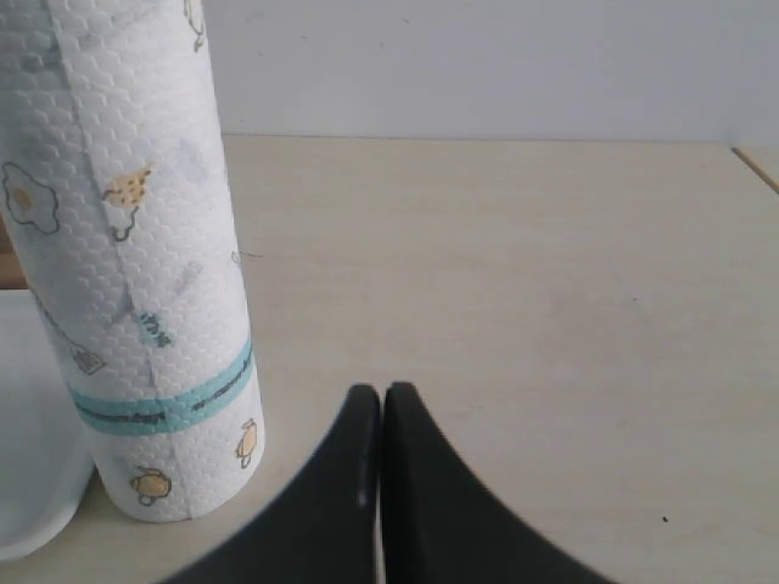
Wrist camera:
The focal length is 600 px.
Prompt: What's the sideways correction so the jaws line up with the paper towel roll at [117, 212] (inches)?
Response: That's 3.5 inches to the left.

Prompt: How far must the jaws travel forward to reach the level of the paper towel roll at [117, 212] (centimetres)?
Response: 9.5 centimetres forward.

